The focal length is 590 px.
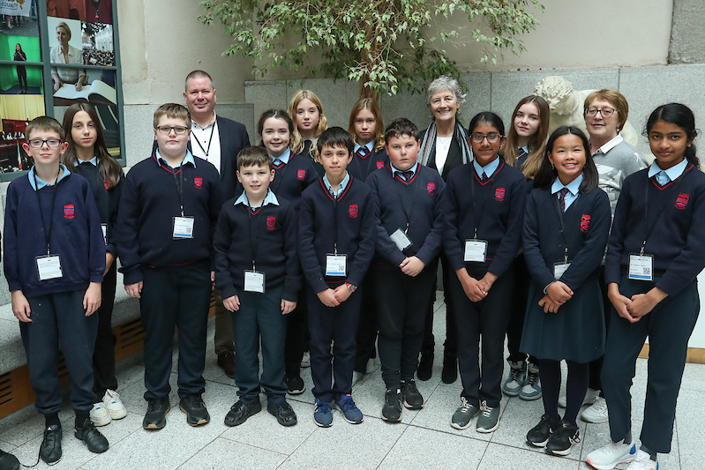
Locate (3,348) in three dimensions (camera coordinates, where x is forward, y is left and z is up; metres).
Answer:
(3.01, 1.82, -0.59)

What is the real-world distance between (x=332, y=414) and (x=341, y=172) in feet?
4.44

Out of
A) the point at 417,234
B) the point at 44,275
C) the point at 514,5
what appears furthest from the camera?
the point at 514,5

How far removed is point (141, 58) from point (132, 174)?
117 inches

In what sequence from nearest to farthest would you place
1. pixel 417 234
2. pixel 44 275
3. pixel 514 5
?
1. pixel 44 275
2. pixel 417 234
3. pixel 514 5

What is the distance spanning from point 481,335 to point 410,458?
2.64 feet

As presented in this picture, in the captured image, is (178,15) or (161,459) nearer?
(161,459)

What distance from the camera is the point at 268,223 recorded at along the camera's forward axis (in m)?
3.07

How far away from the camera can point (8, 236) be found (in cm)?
276

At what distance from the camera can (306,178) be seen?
3.46 m

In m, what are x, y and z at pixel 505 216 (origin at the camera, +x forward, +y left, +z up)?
(3.08, -0.79, 0.10)

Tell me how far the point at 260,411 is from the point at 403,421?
0.82 meters

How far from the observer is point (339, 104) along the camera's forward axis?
6.21m

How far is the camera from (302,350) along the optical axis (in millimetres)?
3677

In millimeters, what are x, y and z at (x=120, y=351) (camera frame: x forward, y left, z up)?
(3919, 1564, -781)

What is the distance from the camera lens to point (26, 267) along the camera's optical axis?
2752 mm

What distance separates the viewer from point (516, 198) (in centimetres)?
303

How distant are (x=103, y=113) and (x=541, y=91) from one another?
3.87 metres

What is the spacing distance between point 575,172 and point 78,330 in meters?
2.54

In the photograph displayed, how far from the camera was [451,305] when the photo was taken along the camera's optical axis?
3.42 metres

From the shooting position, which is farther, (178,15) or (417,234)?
(178,15)

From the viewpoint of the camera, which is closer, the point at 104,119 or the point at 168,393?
the point at 168,393

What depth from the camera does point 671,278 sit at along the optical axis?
8.22ft
